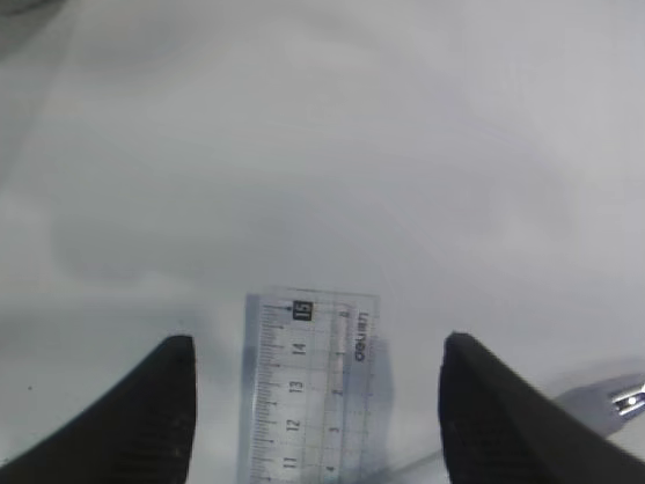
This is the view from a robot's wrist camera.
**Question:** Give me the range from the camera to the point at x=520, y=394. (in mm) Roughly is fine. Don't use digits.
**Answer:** ninety-four millimetres

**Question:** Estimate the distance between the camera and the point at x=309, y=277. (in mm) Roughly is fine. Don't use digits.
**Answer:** one hundred sixty-three millimetres

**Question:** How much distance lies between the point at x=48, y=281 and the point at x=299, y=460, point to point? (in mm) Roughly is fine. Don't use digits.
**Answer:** ninety-two millimetres

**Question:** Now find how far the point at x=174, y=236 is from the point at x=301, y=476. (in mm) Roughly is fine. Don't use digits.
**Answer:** seventy-seven millimetres

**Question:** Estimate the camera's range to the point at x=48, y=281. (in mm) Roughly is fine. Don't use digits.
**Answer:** one hundred seventy-three millimetres

